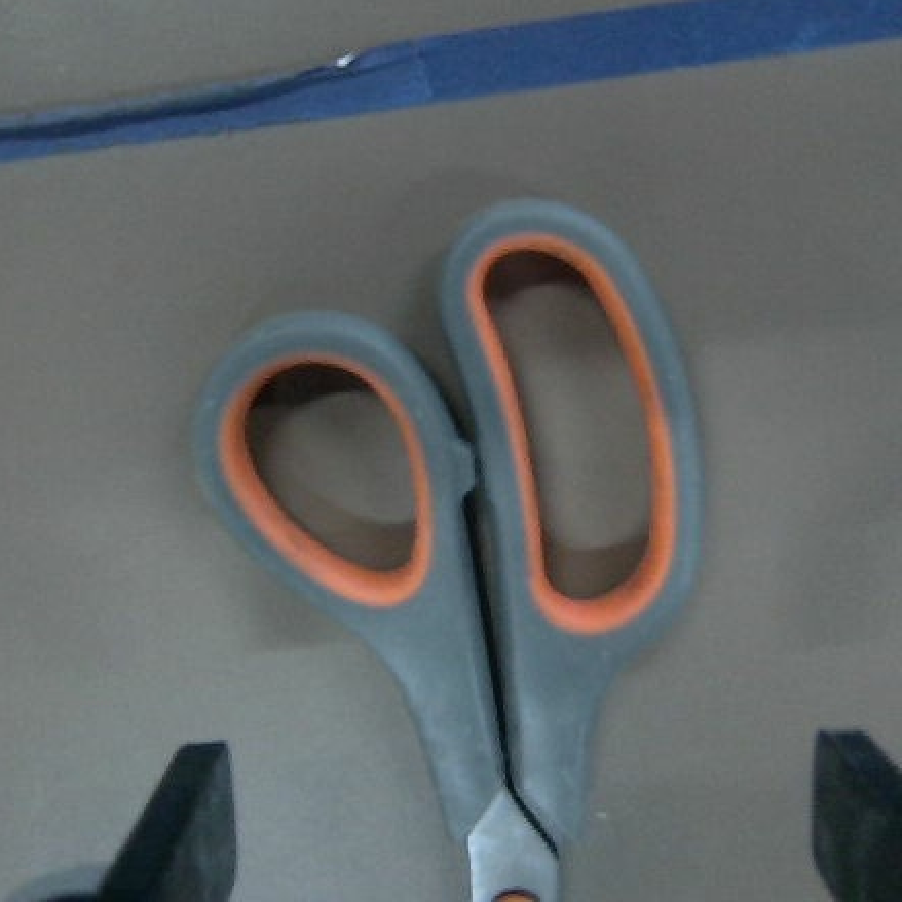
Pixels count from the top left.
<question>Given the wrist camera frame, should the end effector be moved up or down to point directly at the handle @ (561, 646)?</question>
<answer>up</answer>
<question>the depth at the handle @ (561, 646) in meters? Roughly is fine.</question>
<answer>0.16</answer>
